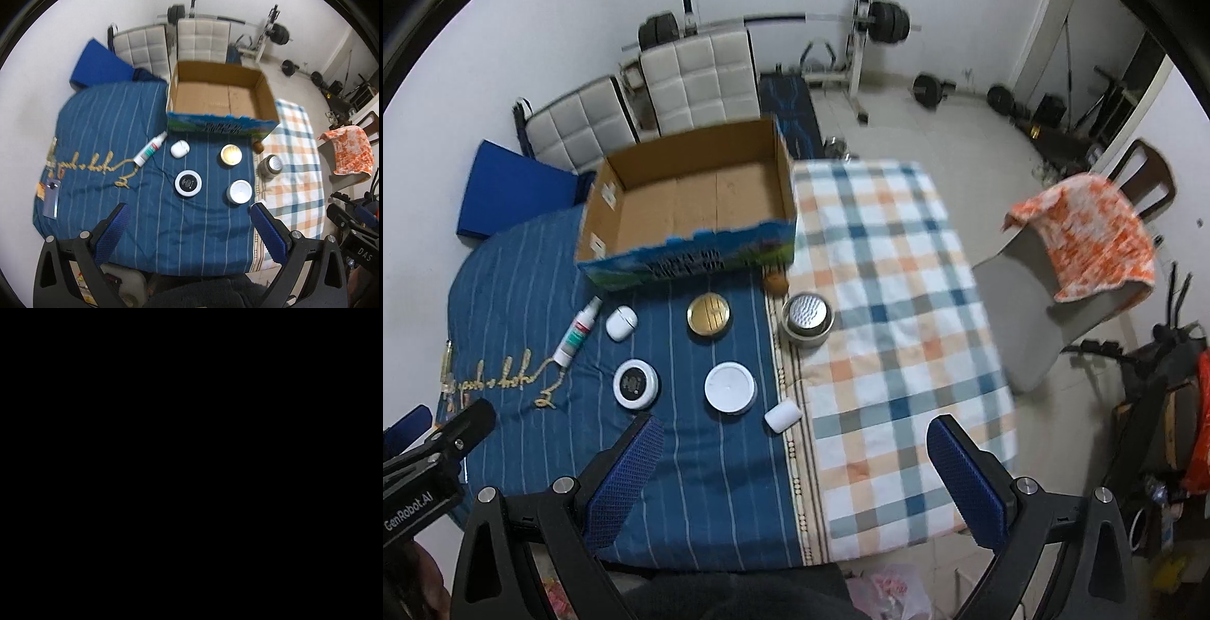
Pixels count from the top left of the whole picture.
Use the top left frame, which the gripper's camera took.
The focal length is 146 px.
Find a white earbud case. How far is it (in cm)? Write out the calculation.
Pixel: (180, 148)
Endpoints: (172, 155), (188, 143)
Size in the image = sqrt((188 - 172)^2 + (155 - 143)^2) = 20 px
Actual size ≈ 5.9 cm
Depth = focal length * actual size / size in the image = 146 * 5.9 / 20 = 43.1 cm
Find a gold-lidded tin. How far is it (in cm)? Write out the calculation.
Pixel: (231, 154)
Endpoints: (221, 150), (241, 159)
Size in the image = sqrt((241 - 221)^2 + (159 - 150)^2) = 22 px
Actual size ≈ 6.6 cm
Depth = focal length * actual size / size in the image = 146 * 6.6 / 22 = 43.8 cm
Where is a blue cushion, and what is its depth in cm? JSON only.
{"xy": [99, 64], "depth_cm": 55.1}
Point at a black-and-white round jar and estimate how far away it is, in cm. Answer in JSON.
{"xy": [188, 183], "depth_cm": 39.4}
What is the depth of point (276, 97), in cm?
146.6
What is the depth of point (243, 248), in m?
0.352
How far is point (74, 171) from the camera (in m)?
0.397
